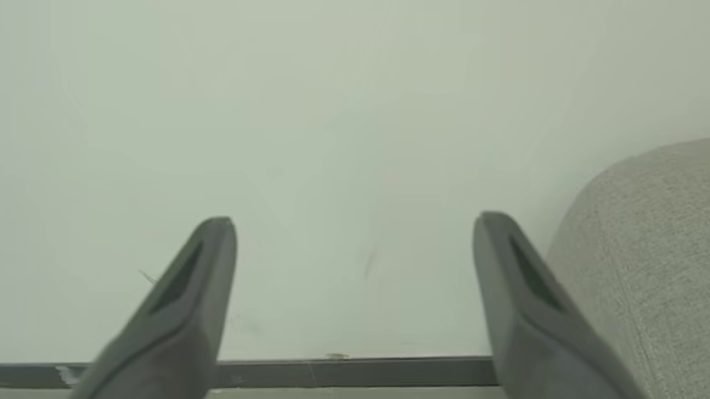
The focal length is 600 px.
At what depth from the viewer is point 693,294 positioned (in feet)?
0.966

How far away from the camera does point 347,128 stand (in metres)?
0.516

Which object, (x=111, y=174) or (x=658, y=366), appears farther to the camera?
(x=111, y=174)

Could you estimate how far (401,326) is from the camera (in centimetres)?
64.4

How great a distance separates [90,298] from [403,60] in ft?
1.533

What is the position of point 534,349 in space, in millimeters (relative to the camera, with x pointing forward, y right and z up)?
(84, 24, -20)

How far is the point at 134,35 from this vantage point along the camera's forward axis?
1.639 ft

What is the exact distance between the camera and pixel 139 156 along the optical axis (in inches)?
22.38

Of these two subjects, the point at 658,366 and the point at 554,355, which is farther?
the point at 658,366

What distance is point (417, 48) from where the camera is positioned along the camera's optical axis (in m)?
0.467

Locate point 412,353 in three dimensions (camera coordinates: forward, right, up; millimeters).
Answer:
(665, 63, -166)

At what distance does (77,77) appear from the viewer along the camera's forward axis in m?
0.531

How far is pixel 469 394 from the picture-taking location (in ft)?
2.203

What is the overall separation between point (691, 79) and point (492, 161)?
151 mm

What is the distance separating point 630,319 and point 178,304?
0.926 ft

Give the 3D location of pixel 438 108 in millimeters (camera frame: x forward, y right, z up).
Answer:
(493, 67, 73)

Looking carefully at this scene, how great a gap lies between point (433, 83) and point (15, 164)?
0.425 metres

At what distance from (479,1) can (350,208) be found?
21.4 cm

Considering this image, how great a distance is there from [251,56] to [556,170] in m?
0.266

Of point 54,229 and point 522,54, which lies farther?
point 54,229

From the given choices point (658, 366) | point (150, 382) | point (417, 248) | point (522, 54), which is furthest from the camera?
point (417, 248)

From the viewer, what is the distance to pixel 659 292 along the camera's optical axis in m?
0.308

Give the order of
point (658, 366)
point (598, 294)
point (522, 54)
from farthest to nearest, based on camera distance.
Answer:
1. point (522, 54)
2. point (598, 294)
3. point (658, 366)
